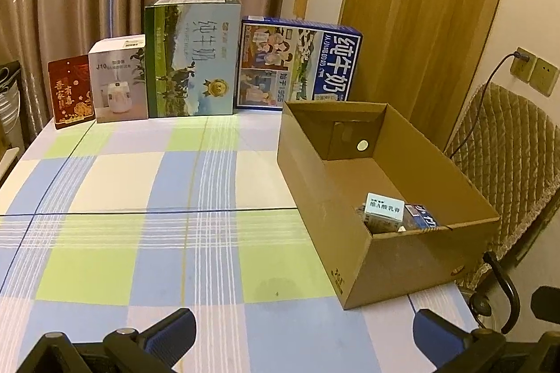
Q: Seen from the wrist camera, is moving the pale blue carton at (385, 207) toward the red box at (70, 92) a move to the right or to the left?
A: left
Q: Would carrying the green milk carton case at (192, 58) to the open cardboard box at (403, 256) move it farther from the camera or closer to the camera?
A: closer
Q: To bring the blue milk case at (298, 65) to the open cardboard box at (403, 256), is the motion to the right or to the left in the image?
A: right
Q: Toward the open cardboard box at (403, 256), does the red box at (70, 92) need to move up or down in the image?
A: down
